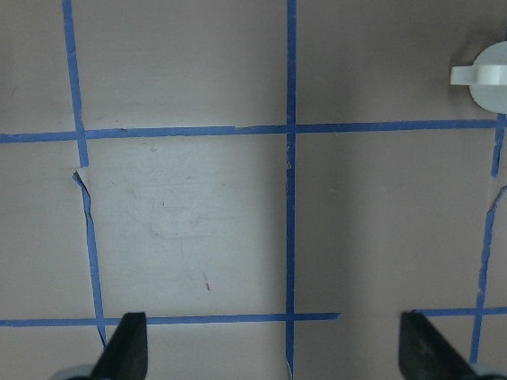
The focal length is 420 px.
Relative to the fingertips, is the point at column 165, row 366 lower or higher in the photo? Lower.
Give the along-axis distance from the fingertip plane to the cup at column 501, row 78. 9.4 inches.
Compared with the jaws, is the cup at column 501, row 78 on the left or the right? Right.
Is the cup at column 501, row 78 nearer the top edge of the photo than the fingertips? Yes.
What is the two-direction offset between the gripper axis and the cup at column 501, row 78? 9.0 inches right / 4.7 inches up.
